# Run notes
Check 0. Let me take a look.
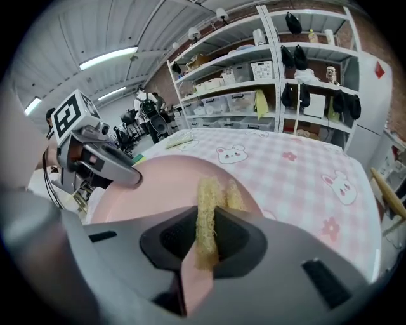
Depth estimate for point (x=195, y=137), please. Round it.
around 40 centimeters

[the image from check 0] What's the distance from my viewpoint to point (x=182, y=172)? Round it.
around 15 centimeters

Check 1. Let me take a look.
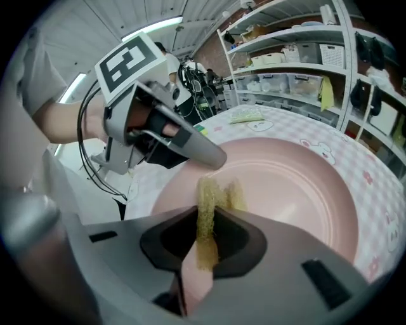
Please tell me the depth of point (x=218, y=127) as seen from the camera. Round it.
around 33 centimeters

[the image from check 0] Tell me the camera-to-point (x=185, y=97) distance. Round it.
around 182 centimeters

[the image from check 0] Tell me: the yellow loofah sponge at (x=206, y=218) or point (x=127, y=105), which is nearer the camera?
the yellow loofah sponge at (x=206, y=218)

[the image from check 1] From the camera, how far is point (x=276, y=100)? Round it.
around 114 centimeters

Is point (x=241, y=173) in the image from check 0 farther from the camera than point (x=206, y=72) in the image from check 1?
no

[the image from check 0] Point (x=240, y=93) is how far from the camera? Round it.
around 108 centimeters

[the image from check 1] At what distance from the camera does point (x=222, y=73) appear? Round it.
around 255 centimeters

